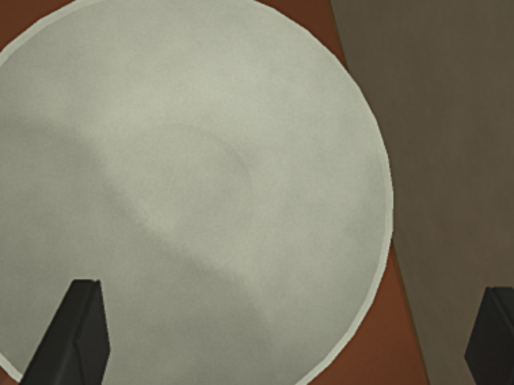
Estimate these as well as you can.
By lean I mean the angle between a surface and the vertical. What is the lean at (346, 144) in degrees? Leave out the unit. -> 32
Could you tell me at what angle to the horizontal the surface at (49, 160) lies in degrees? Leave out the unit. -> 40
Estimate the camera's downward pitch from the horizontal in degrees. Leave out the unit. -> 80
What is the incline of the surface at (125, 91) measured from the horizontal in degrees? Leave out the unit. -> 36
